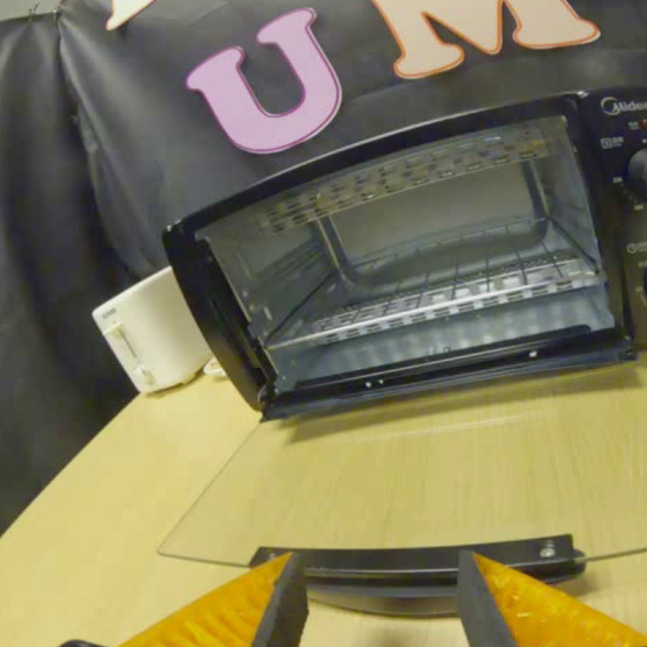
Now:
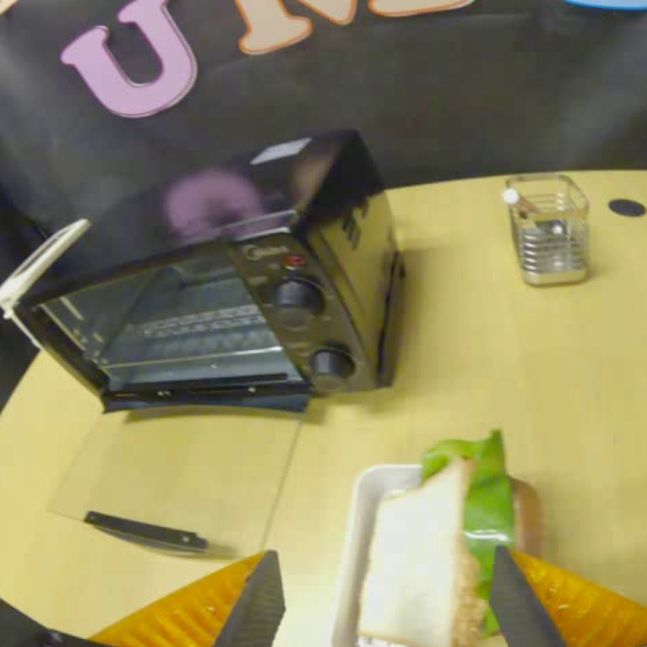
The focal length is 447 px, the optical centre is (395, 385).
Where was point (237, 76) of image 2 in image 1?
[383, 108]
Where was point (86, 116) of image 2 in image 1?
[208, 150]
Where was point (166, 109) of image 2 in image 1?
[302, 143]
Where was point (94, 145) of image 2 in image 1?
[216, 180]
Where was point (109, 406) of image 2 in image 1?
[271, 414]
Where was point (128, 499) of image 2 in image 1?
[317, 532]
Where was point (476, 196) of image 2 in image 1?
hidden
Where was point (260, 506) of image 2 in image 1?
[611, 498]
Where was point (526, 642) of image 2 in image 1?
on the gripper
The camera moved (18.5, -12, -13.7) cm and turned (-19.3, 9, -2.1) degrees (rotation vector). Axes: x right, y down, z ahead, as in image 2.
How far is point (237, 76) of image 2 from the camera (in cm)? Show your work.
Match in image 1: (383, 108)
Lens distortion: too large to triangulate
Depth ≈ 51.5 cm
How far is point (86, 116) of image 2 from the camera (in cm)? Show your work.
Match in image 1: (208, 150)
Lens distortion: too large to triangulate
Depth ≈ 55.5 cm
